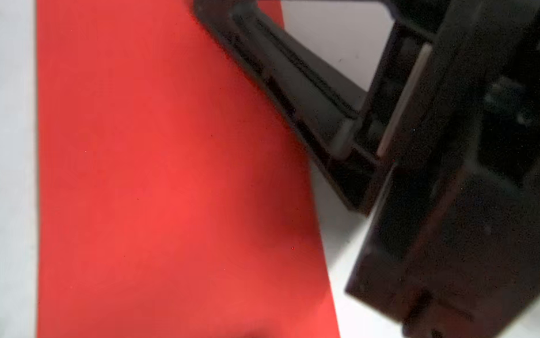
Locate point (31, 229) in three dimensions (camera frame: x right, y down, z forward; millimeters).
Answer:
(-53, 12, 90)

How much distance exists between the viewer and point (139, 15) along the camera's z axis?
0.115 m

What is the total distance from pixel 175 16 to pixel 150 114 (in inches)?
1.28

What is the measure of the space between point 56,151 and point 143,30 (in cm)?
4.1

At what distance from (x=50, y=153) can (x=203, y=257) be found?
44 mm

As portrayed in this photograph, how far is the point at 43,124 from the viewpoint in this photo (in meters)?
0.096

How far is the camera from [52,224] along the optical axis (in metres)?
0.091

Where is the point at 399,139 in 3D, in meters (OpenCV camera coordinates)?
(0.029, -0.006, 0.084)

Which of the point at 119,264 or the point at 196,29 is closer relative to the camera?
the point at 119,264

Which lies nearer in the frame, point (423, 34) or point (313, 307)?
point (423, 34)

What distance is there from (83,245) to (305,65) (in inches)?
2.99

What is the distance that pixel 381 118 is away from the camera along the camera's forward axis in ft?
0.319

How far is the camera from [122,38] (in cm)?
11.1

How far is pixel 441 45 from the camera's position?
71 mm

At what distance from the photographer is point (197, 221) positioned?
4.15 inches

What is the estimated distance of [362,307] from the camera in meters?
0.121

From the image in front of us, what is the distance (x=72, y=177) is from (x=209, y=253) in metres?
0.037

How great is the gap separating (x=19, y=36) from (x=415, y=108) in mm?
97

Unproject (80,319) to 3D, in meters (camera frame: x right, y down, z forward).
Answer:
(-0.041, 0.031, 0.089)

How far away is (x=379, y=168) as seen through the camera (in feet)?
0.297

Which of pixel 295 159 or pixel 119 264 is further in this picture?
pixel 295 159
